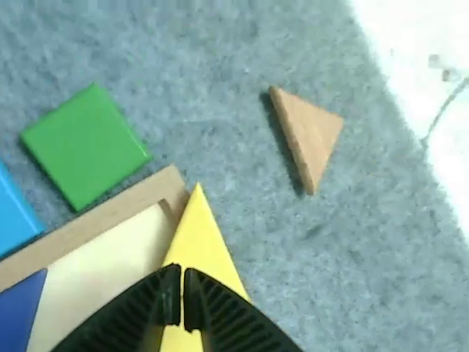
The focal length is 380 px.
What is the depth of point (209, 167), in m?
0.161
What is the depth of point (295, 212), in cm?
16.9
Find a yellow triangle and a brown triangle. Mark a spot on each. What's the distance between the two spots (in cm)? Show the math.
Yellow triangle: pixel (198, 248), depth ≈ 15.2 cm
Brown triangle: pixel (311, 129), depth ≈ 15.7 cm
Difference across the image ≈ 6.7 cm
Depth difference = 15.7 − 15.2 = 0.5 cm
Total distance = √(difference across the image² + depth difference²) = √(6.7² + 0.5²) = 6.7 cm
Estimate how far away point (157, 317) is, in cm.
10.4
